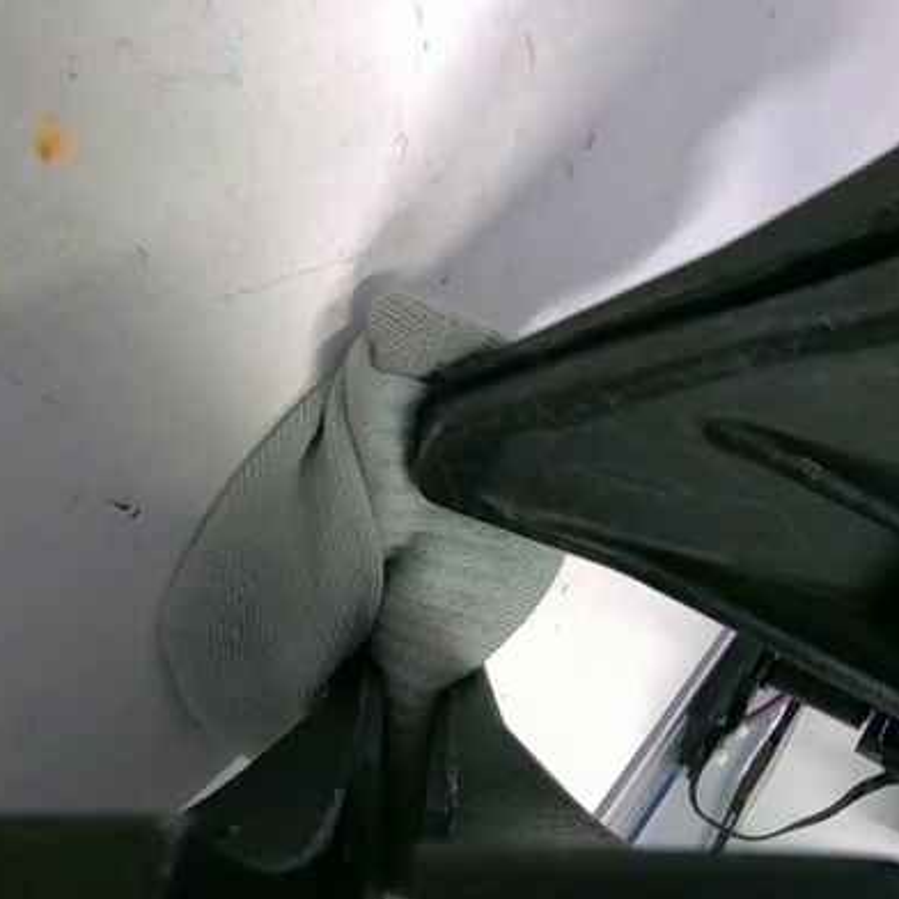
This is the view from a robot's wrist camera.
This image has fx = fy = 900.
depth reading for the light grey sock - 12.2 centimeters.
the light grey sock lateral displacement from the gripper axis - Left 1.3 centimeters.
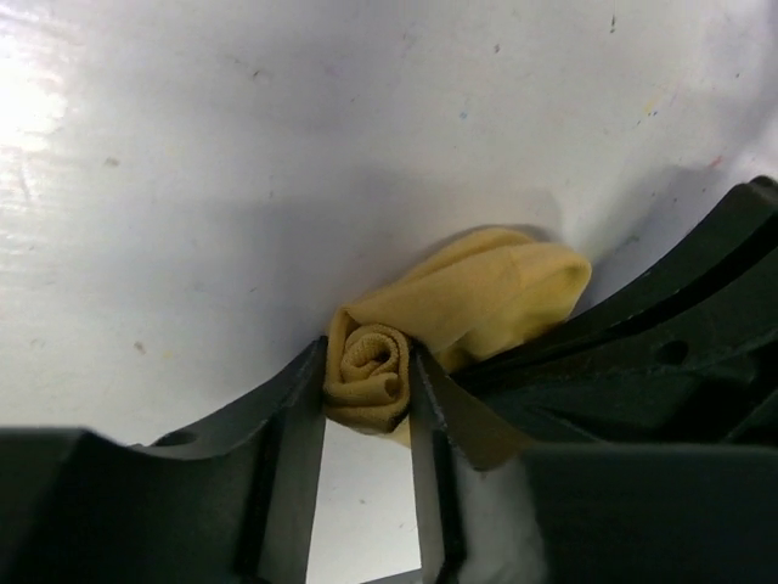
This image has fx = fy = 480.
depth reading for the mustard-yellow fabric ankle sock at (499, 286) - 13.3 centimeters.
the mustard-yellow fabric ankle sock lateral displacement from the gripper axis - Right 3.7 centimeters.
